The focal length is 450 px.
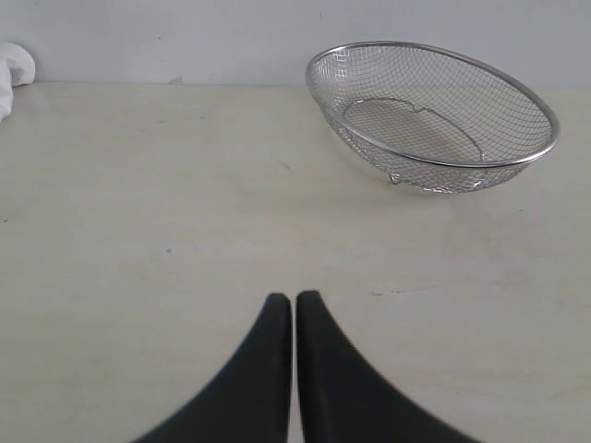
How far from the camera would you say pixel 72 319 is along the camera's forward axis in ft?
1.10

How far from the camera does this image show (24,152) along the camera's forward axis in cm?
52.5

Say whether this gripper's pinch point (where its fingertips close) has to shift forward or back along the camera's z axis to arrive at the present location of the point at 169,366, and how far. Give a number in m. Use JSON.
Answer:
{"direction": "forward", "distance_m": 0.183}

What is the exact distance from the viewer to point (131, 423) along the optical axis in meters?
0.27

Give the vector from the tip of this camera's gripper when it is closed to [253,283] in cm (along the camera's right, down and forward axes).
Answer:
(-3.3, 3.0, 23.9)

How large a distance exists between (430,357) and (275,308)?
236 mm

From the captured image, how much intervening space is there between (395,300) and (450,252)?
0.07m

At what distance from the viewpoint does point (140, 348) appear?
0.32 m

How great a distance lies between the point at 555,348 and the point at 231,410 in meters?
0.31

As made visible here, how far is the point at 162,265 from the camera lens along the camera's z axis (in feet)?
1.24

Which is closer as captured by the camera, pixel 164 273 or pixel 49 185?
pixel 164 273

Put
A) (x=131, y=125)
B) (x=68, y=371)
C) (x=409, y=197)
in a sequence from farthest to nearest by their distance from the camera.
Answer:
(x=131, y=125)
(x=409, y=197)
(x=68, y=371)

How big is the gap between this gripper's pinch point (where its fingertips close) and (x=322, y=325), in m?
0.03

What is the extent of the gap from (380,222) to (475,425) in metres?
0.19

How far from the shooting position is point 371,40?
0.61 m

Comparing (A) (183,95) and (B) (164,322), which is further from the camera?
(A) (183,95)

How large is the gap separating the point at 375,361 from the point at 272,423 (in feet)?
0.84

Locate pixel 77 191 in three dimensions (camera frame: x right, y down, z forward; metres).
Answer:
(-0.218, -0.011, 0.462)

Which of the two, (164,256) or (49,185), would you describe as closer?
(164,256)

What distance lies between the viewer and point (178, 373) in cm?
29.9

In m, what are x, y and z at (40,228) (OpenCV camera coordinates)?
(-0.230, 0.024, 0.417)

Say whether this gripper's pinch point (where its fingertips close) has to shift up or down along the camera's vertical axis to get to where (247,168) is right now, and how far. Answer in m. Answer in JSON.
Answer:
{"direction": "up", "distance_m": 0.070}

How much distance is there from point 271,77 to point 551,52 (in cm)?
37.7

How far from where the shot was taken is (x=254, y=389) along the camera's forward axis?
0.241 ft

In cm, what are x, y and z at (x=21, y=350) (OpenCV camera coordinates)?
(-18.7, 10.2, 31.6)

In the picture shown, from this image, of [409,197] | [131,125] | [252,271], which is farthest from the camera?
[131,125]

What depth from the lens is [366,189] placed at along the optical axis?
1.497 ft
